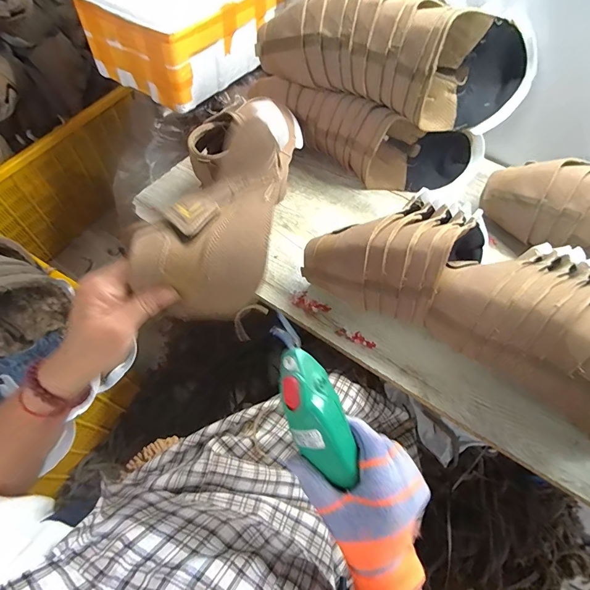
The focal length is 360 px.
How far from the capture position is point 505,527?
34.52 inches

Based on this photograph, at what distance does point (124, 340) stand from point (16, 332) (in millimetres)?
436

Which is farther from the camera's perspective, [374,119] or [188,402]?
[188,402]

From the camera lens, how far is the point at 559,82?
2.254 ft

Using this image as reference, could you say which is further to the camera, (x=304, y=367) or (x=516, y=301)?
(x=516, y=301)

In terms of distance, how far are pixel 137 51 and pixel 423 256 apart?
2.344ft

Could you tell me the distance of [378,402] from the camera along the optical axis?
612 mm

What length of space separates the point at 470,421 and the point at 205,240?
483 millimetres

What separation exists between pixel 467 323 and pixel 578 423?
0.20 m

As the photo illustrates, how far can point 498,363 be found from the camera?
20.14 inches

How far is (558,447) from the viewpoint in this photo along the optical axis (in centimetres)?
53.3

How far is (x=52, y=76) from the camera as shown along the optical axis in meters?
1.03

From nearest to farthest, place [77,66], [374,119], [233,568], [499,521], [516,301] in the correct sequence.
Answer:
1. [233,568]
2. [516,301]
3. [374,119]
4. [499,521]
5. [77,66]

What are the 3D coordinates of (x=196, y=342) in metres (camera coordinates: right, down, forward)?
(-0.309, 0.148, 1.120)

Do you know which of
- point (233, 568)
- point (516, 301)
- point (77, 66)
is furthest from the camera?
point (77, 66)

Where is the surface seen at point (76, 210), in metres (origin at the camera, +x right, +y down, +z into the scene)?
(-0.763, -0.294, 1.242)

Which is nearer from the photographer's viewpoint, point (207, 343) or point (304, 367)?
point (304, 367)

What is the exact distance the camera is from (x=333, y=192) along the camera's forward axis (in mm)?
765

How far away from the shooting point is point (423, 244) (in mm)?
496

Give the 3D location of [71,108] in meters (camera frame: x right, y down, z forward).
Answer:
(-0.679, -0.567, 1.081)

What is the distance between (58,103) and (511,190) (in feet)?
4.11

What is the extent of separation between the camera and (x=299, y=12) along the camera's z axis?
61.5cm

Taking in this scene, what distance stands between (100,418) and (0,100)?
2.652ft
